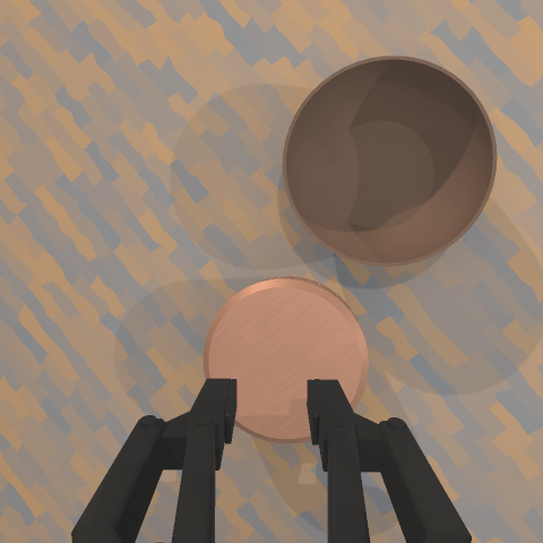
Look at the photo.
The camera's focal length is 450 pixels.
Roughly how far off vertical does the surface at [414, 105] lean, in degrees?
37°

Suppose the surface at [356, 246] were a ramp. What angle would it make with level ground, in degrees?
59°

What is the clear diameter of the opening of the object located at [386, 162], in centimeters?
9.6cm

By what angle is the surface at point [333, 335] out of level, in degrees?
0°

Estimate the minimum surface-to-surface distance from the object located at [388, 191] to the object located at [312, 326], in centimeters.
1.9cm

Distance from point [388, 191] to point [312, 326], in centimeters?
8.7cm

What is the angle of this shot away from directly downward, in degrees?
8°

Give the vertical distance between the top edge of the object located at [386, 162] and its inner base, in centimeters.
3.4cm

